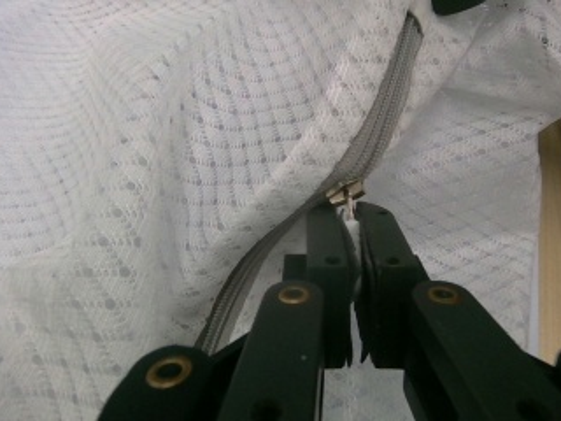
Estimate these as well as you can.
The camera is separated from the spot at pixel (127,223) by 4 inches.
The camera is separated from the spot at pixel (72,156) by 6 inches.
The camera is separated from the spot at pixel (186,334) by 4 inches.
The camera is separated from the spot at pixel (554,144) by 9 inches.
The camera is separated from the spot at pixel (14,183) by 6 inches.
